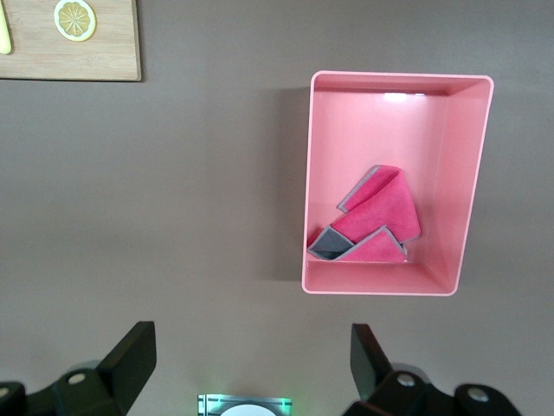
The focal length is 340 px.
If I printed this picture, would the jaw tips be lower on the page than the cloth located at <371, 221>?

yes

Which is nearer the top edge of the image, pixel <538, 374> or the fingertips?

the fingertips

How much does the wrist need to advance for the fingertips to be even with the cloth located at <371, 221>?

41.0 cm

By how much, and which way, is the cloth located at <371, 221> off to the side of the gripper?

17.3 cm right

